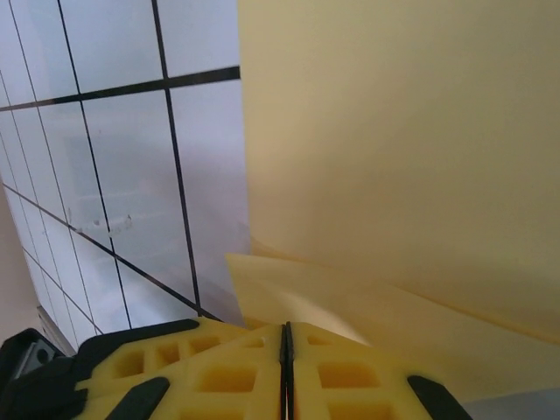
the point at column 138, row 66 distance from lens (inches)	5.6
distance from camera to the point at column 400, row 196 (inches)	3.1
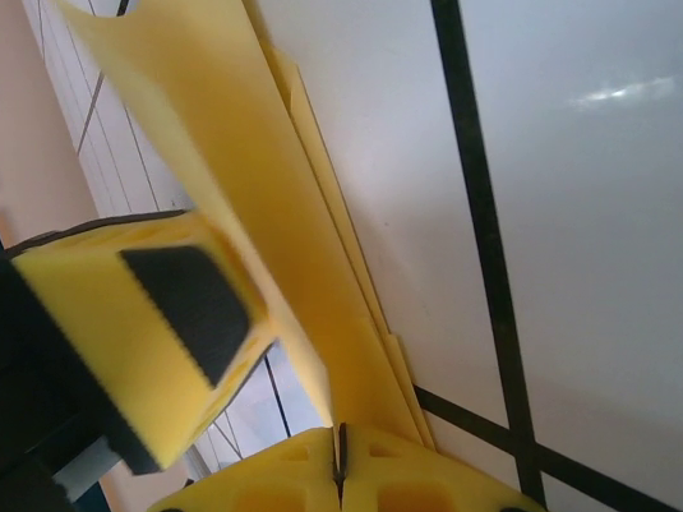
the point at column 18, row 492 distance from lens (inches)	4.2
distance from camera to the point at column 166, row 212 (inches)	4.6
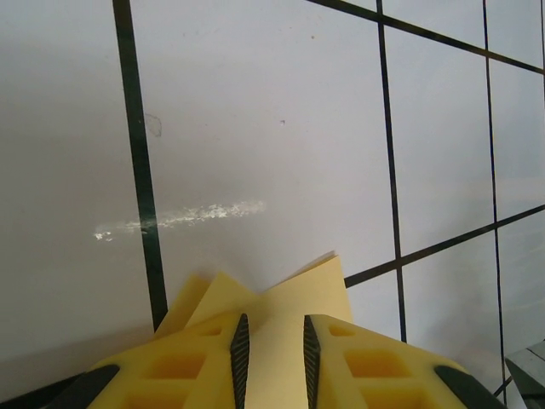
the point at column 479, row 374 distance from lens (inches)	7.3
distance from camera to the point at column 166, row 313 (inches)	3.3
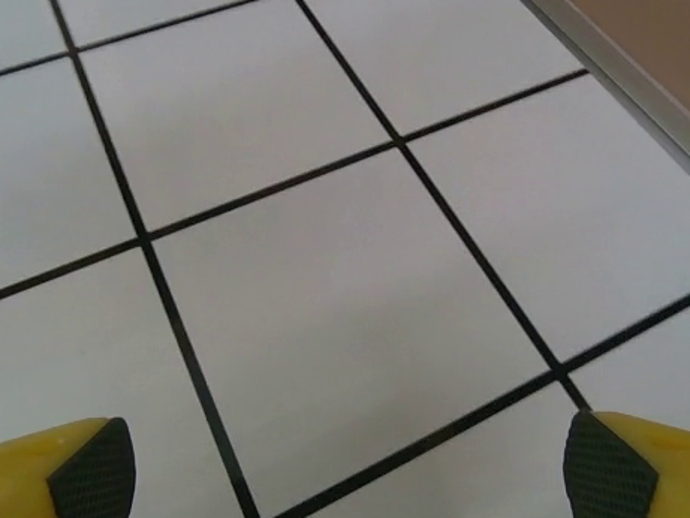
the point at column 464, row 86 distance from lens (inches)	9.6
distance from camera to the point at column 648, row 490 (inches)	2.8
